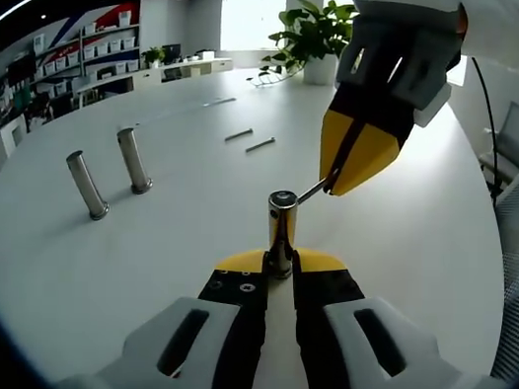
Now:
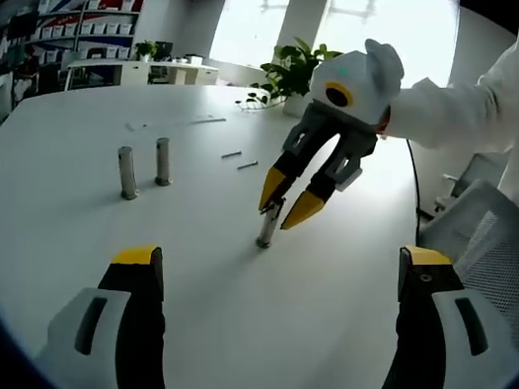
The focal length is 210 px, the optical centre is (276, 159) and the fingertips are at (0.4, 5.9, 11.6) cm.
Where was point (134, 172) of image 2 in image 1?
[93, 183]
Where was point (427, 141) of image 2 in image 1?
[508, 58]
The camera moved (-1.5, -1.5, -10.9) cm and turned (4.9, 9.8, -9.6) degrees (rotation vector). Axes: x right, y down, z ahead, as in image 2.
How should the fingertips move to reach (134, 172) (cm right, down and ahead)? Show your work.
Match in image 1: (93, 183)
Lens distortion: too large to triangulate
Depth ≈ 21.8 cm
Right of the camera ≈ -17.7 cm
Down from the camera ≈ 1.5 cm
From the fingertips = (right, down, depth) - fingertips = (-17.7, 1.5, 21.8) - (0.4, 5.9, 11.6) = (-18.1, -4.4, 10.2) cm
Would the fingertips close on that exact spot? no
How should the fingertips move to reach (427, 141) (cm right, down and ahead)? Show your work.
Match in image 1: (508, 58)
Lens distortion: too large to triangulate
Depth ≈ 22.4 cm
Right of the camera ≈ 19.9 cm
Down from the camera ≈ -2.4 cm
From the fingertips = (right, down, depth) - fingertips = (19.9, -2.4, 22.4) - (0.4, 5.9, 11.6) = (19.5, -8.3, 10.8) cm
Would the fingertips close on that exact spot? no
